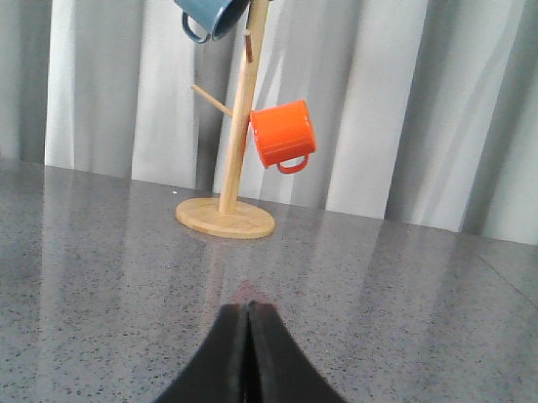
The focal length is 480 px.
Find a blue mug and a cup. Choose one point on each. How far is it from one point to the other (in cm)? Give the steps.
Blue mug: pixel (217, 17), depth ≈ 53.0 cm
Cup: pixel (282, 127), depth ≈ 56.7 cm
Offset in the image plane ≈ 13.5 cm
Depth offset = 56.7 - 53.0 = 3.7 cm
Total distance = sqrt(offset in the image plane^2 + depth offset^2) = sqrt(13.5^2 + 3.7^2) = 14.0 cm
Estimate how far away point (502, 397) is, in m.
0.35
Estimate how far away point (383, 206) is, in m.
0.76
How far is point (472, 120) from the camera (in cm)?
71.1
